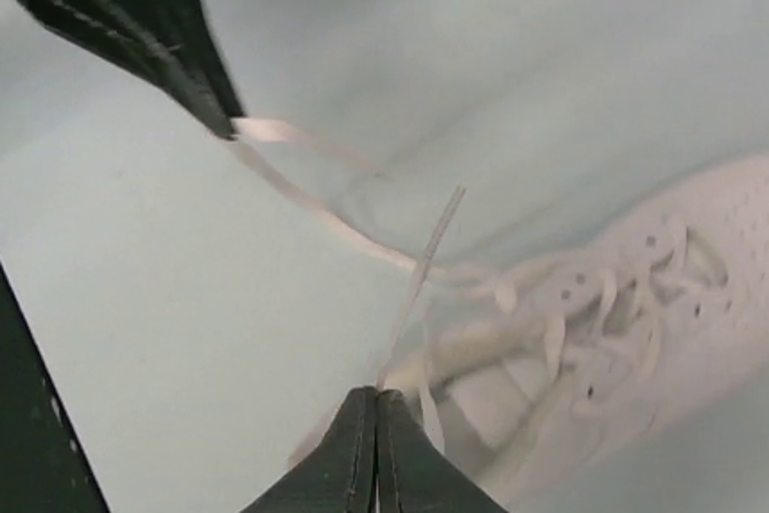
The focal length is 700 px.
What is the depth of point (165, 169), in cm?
43.2
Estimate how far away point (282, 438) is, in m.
0.39
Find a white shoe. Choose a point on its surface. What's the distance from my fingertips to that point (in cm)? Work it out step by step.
Where the fingertips would meet: at (376, 399), depth ≈ 14.9 cm
White shoe: at (612, 338), depth ≈ 27.2 cm
Forward = object depth − fingertip depth = 27.2 − 14.9 = 12.3 cm
Right of the fingertips ≈ 9.0 cm
Down from the fingertips ≈ -1.0 cm
Straight-line distance = √(forward² + right² + down²) = √(12.3² + 9.0² + (-1.0)²) = 15.3 cm
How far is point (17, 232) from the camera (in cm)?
44.7
